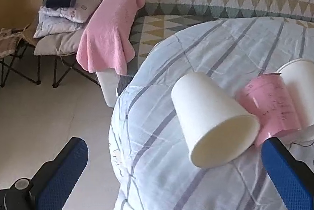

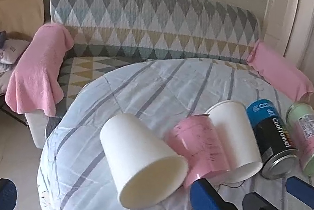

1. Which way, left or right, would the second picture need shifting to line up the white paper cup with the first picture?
right
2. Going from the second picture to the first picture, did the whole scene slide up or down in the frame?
up
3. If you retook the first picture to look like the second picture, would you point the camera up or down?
up
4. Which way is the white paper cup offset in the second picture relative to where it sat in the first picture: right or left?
left
